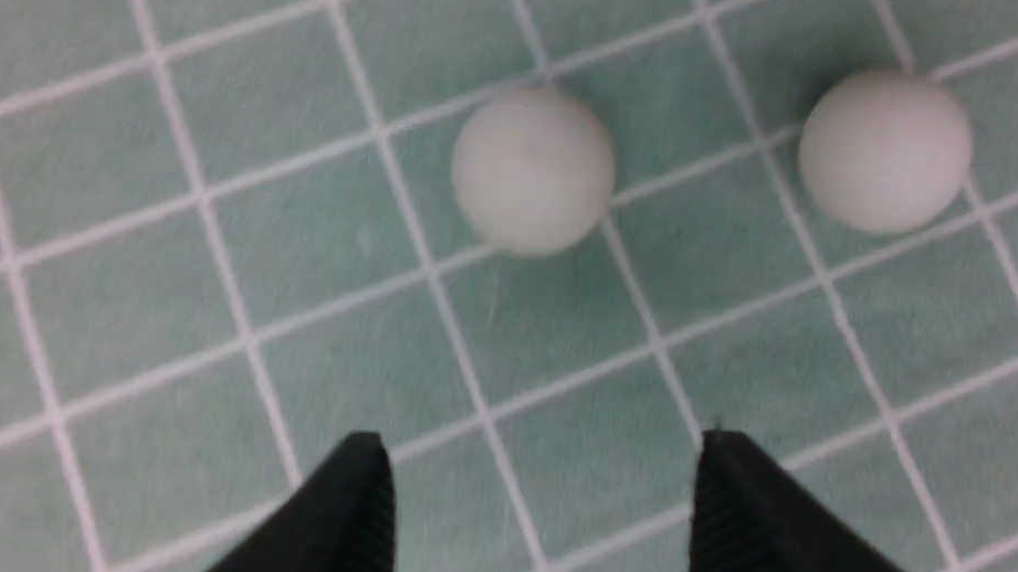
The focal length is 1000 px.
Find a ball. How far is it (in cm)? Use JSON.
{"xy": [885, 141], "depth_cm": 24.0}
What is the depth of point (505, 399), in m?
0.256
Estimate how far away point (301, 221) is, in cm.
26.3
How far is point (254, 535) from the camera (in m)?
0.091
